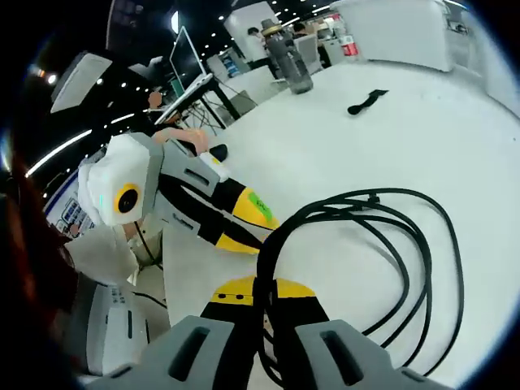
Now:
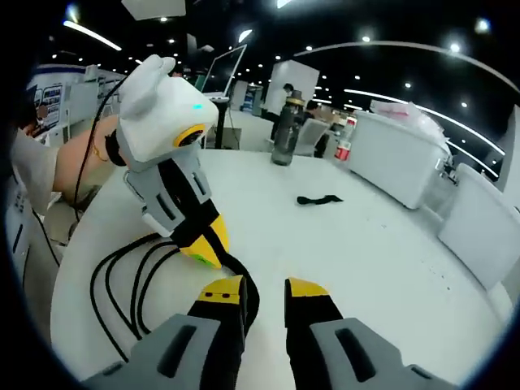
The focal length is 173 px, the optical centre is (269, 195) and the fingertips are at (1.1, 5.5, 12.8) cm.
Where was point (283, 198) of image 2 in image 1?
[333, 118]
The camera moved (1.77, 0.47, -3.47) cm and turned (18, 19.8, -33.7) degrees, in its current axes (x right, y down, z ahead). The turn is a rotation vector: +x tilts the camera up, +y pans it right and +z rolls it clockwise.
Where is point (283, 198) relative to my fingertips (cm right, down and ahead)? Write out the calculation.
In image 1: (333, 118)
Lens distortion: too large to triangulate
Depth ≈ 35.2 cm
Right of the camera = (x − centre x) × depth ÷ focal length = (283 − 269) × 35.2 ÷ 173 = 2.8 cm
Down from the camera = (y − centre y) × depth ÷ focal length = (198 − 195) × 35.2 ÷ 173 = 0.6 cm
From the fingertips = (right, down, depth) − fingertips = (2.8, 0.6, 35.2) − (1.1, 5.5, 12.8) = (1.7, -4.9, 22.4) cm
Between the fingers? no
